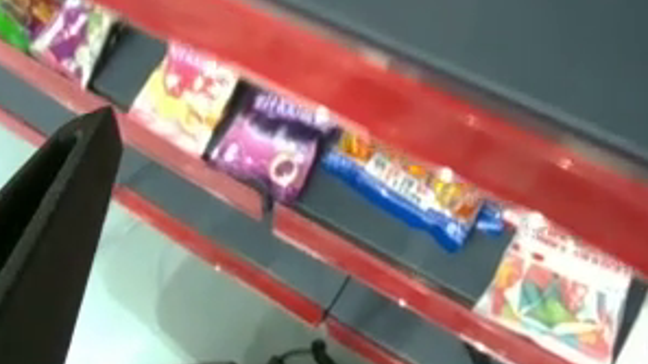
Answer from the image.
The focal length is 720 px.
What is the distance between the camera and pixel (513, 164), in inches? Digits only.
11.2

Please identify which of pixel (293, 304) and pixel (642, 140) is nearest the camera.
pixel (642, 140)

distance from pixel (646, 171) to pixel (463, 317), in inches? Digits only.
16.9

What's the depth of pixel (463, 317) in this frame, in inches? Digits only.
26.2

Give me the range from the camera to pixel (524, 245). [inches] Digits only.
25.4

